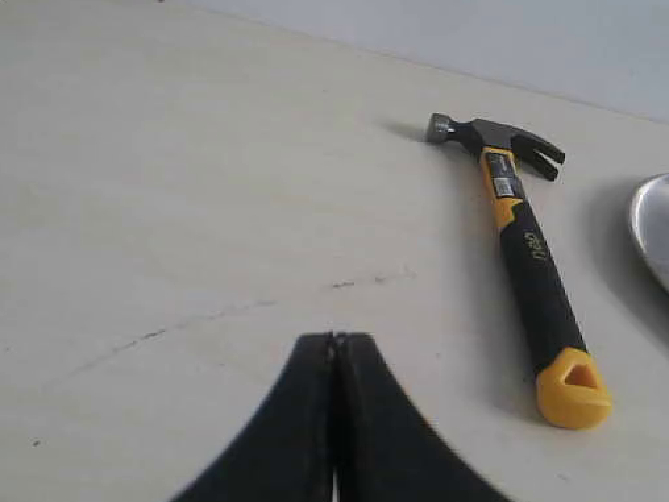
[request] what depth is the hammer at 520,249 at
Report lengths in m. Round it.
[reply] Somewhere near 0.41 metres.
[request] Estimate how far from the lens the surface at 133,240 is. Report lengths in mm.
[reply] About 376 millimetres.
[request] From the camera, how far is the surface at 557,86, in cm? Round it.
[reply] It's 66 centimetres away.
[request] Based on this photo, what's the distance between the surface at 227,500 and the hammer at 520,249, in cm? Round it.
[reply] Around 36 centimetres.
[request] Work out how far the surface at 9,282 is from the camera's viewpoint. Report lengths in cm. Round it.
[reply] Estimated at 33 centimetres.
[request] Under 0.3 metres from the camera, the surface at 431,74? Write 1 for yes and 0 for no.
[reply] 0
